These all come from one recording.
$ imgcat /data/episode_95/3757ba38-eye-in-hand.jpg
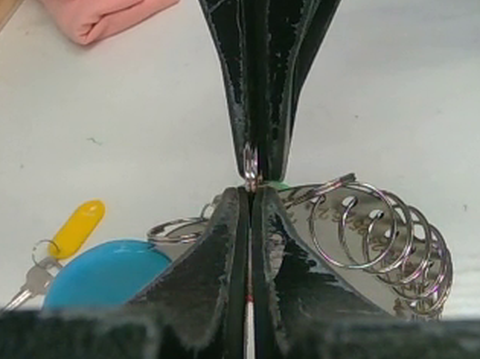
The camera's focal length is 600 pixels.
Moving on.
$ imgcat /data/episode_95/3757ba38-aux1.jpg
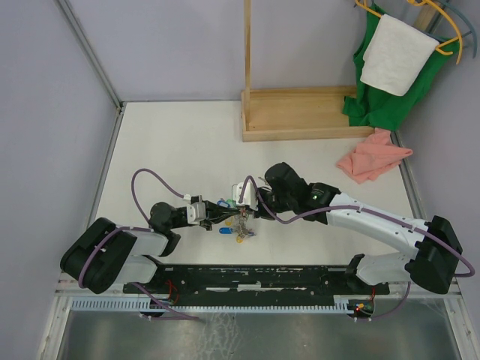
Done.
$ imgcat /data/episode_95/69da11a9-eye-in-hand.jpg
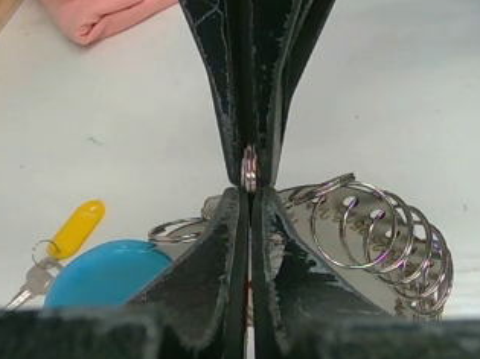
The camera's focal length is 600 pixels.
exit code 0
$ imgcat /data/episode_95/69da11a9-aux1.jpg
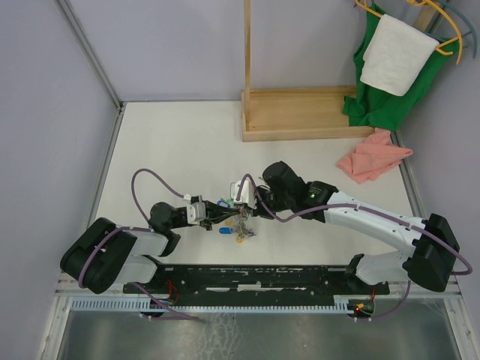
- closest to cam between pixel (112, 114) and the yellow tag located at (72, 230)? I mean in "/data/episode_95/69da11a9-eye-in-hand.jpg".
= yellow tag located at (72, 230)
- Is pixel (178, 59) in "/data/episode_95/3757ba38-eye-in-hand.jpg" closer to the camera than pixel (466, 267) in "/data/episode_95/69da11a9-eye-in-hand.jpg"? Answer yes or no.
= No.
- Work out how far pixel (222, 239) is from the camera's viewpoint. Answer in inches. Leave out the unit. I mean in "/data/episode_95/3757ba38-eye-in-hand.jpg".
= 4.2
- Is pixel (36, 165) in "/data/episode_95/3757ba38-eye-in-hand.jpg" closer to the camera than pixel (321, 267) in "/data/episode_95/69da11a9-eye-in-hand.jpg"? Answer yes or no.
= No.
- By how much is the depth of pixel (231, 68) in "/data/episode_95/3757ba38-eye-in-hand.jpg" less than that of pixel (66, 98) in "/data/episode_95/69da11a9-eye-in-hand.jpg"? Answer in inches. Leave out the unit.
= 14.2
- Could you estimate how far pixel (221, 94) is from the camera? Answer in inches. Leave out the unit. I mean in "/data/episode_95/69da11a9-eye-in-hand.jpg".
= 6.0
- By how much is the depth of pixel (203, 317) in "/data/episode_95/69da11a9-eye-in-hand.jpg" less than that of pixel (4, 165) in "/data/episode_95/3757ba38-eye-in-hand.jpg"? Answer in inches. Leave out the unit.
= 15.3
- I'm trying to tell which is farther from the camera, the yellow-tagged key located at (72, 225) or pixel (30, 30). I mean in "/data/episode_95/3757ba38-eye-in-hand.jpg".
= pixel (30, 30)
